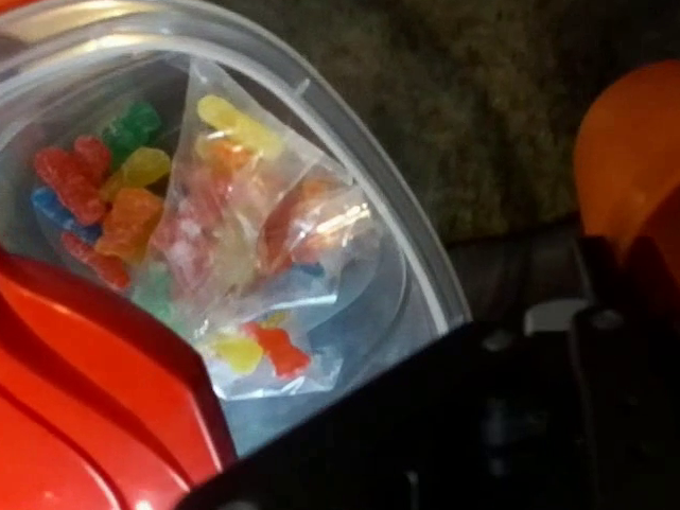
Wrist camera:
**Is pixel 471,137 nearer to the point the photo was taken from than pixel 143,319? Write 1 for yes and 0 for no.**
0

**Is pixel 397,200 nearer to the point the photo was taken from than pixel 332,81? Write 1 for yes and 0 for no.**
1

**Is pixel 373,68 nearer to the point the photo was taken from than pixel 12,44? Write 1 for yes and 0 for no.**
0

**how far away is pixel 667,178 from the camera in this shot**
156 millimeters

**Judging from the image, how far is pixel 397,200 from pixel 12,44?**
99 millimeters

